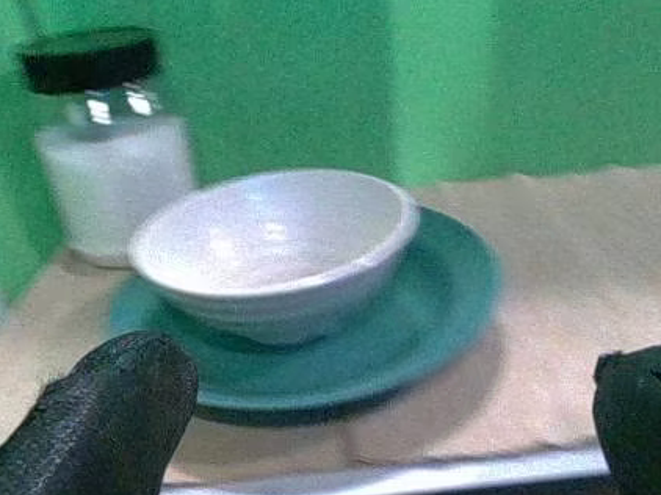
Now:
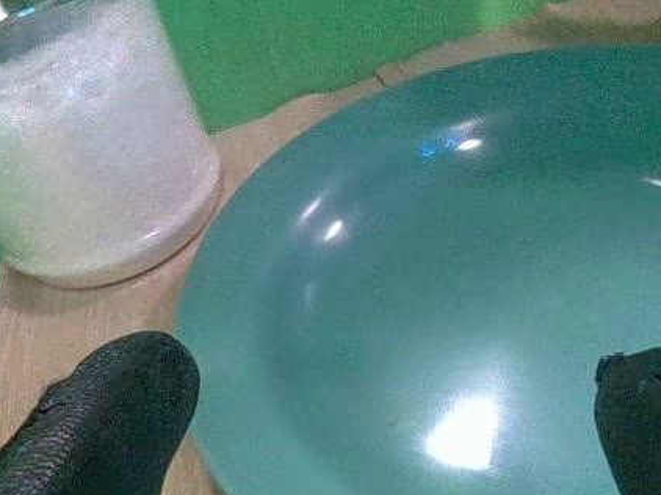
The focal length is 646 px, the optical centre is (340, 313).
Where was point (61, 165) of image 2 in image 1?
[111, 195]
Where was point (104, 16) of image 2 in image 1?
[156, 130]
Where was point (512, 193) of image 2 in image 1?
hidden
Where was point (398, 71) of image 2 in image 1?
hidden
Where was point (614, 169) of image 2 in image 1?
[394, 268]
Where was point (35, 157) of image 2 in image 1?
[98, 187]
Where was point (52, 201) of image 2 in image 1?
[100, 212]
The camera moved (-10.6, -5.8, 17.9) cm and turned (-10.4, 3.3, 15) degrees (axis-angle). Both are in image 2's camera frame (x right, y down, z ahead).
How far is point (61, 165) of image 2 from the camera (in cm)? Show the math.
Match in image 1: (111, 195)
Lens distortion: small
With the camera's turn undone = (111, 195) rotated by (10.4, -3.3, -15) degrees = (17, 140)
Parallax in x = 17 - 61 = -44 px
Pixels from centre = 17 - 340 = -323 px
Depth = (focal length * move right - pixels from centre * move ahead) / parallax = (646 * (-10.6) - (-323) * 17.9) / (-44) = (-6847.6 - (-5781.7)) / (-44) = -1065.9 / (-44) = 24.2 cm
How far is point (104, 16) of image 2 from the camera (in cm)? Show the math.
Match in image 1: (156, 130)
Lens distortion: small
With the camera's turn undone = (156, 130) rotated by (10.4, -3.3, -15) degrees = (41, 57)
Parallax in x = 41 - 104 = -63 px
Pixels from centre = 41 - 340 = -299 px
Depth = (focal length * move right - pixels from centre * move ahead) / parallax = (646 * (-10.6) - (-299) * 17.9) / (-63) = (-6847.6 - (-5352.1)) / (-63) = -1495.5 / (-63) = 23.7 cm
